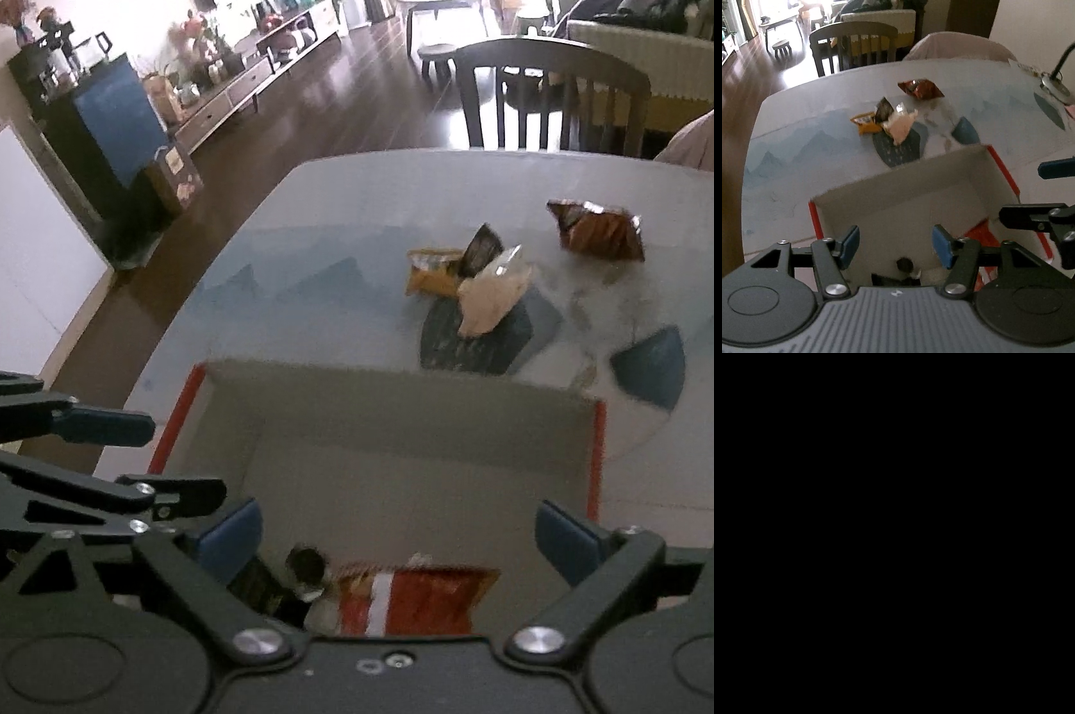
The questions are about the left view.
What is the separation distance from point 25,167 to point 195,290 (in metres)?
1.645

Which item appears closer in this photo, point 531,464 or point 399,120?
point 531,464

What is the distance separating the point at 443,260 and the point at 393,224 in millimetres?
112

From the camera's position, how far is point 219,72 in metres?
2.566

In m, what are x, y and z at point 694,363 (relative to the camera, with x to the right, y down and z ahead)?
(0.285, 0.000, 0.334)

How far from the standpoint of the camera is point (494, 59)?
87.0 centimetres

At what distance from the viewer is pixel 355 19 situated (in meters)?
3.761

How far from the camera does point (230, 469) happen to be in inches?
14.68

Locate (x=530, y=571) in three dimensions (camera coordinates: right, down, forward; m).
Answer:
(0.114, 0.142, 0.281)

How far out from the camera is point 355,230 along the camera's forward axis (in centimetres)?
55.1

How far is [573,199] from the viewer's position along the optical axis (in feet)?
1.614

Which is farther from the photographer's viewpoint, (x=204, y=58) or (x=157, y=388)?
(x=204, y=58)

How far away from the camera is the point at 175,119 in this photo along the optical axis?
2241mm

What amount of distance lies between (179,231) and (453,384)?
2.190m

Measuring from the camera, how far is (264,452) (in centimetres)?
39.6

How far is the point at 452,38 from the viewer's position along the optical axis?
2.864 metres

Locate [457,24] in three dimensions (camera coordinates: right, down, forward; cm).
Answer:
(65.5, -246.7, 283.7)

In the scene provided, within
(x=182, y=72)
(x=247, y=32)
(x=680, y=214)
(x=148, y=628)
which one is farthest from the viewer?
(x=247, y=32)

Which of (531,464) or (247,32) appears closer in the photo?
(531,464)

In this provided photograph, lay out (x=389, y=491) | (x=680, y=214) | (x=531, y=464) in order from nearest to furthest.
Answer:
1. (x=531, y=464)
2. (x=389, y=491)
3. (x=680, y=214)

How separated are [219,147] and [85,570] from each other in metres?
3.021

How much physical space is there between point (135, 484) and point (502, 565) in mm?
240

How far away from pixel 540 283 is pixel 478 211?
13.4cm
